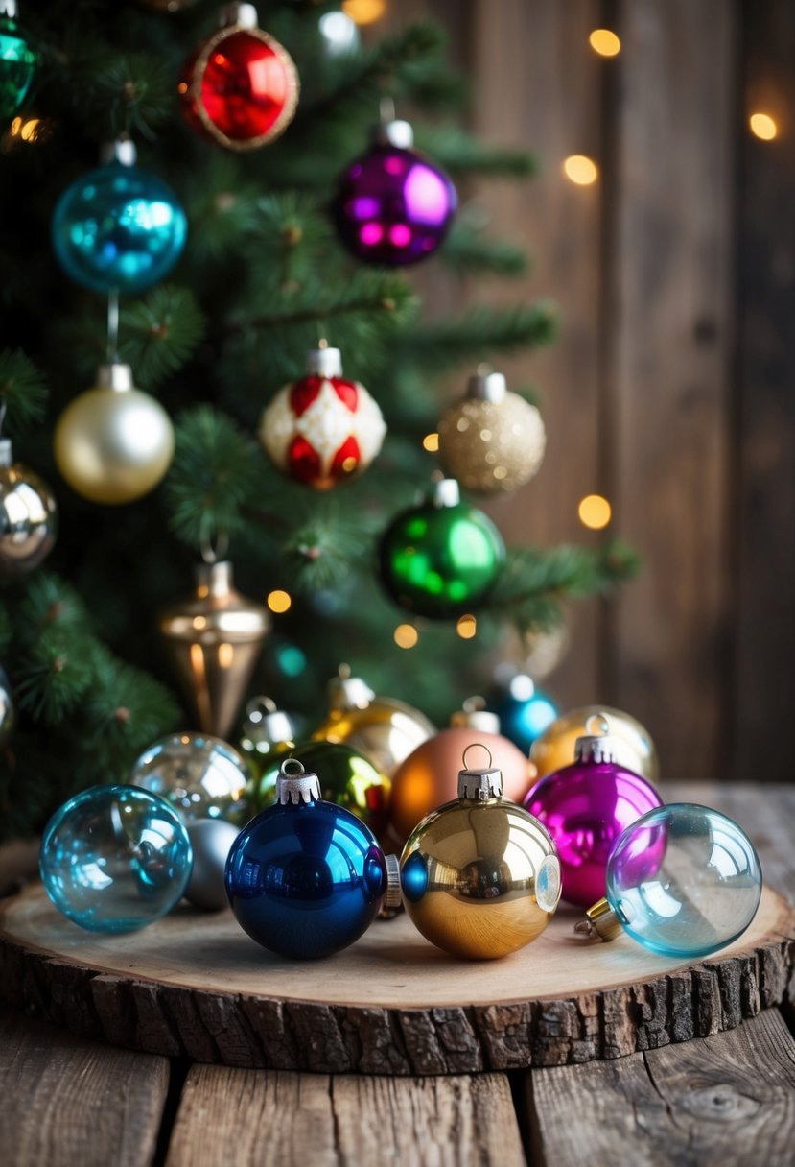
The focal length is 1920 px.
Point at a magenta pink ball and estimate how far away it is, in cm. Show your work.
Position in the image: (589, 820)
Edge pixels: (568, 901), (603, 762)
Size in pixels = sqrt((603 - 568)^2 + (901 - 762)^2) = 143 px
Real size: about 6.1 cm
Distance = focal length * real size / size in pixels = 1920 * 6.1 / 143 = 81.9 cm
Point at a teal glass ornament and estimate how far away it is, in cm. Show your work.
Position in the image: (680, 882)
Edge pixels: (577, 929), (752, 849)
Size in pixels = sqrt((752 - 577)^2 + (929 - 849)^2) = 192 px
Real size: about 7.6 cm
Distance = focal length * real size / size in pixels = 1920 * 7.6 / 192 = 76.0 cm
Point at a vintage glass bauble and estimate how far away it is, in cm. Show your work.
Position in the image: (479, 870)
Edge pixels: (470, 747), (484, 957)
Size in pixels = sqrt((484 - 470)^2 + (957 - 747)^2) = 210 px
Real size: about 8.4 cm
Distance = focal length * real size / size in pixels = 1920 * 8.4 / 210 = 76.8 cm
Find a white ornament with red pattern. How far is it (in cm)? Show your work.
Position in the image: (322, 425)
Edge pixels: (315, 488), (333, 349)
Size in pixels = sqrt((333 - 315)^2 + (488 - 349)^2) = 140 px
Real size: about 6.7 cm
Distance = focal length * real size / size in pixels = 1920 * 6.7 / 140 = 91.9 cm
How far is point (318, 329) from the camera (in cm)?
96.2
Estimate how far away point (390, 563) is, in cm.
94.8
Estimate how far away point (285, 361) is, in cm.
99.0
